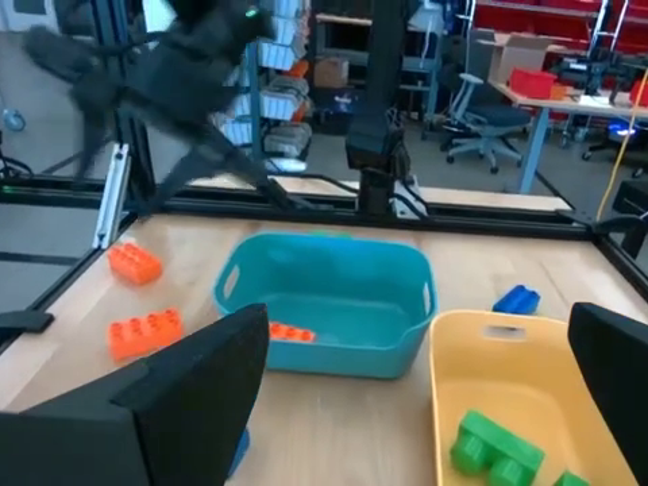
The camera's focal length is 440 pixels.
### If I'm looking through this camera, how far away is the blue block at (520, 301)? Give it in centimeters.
51 cm.

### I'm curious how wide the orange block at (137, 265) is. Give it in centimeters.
4 cm.

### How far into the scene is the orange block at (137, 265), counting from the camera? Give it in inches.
20 in.

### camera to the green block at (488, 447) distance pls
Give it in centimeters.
32 cm.

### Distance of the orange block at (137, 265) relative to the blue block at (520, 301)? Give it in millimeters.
450 mm.

